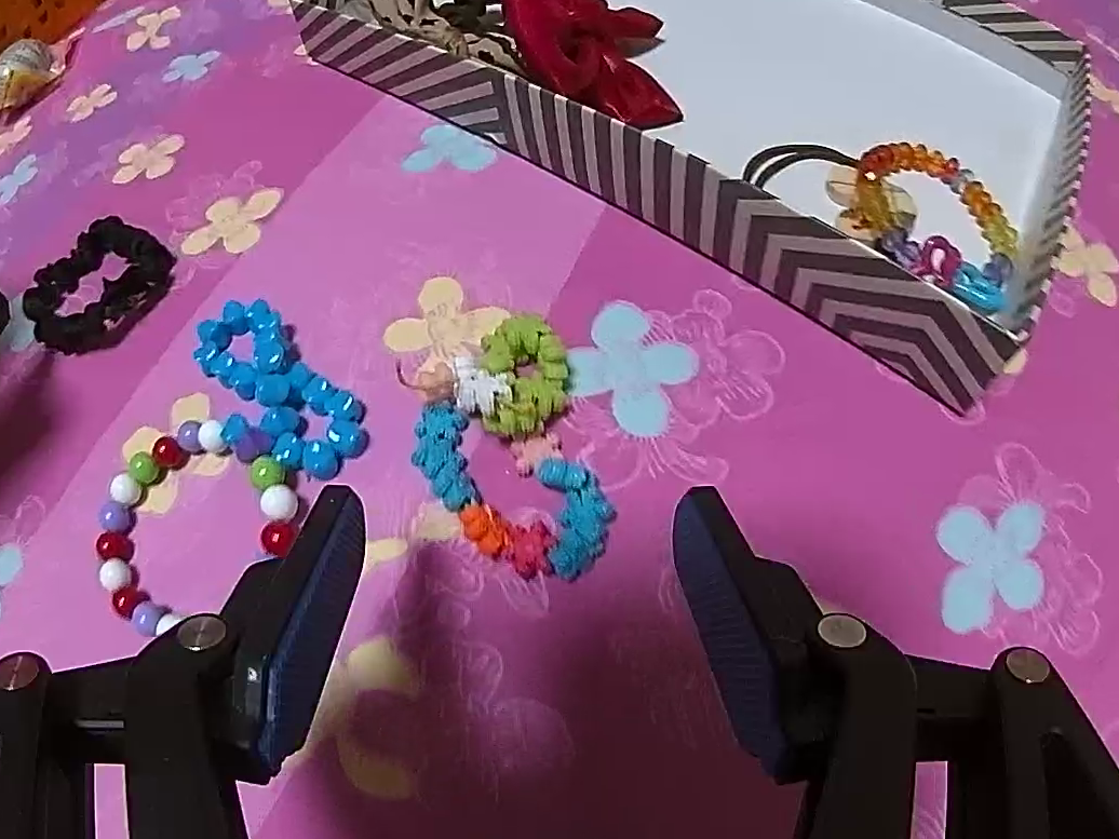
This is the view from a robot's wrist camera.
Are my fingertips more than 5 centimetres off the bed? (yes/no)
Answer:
No
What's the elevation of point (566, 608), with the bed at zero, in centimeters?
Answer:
Roughly 0.0 centimetres
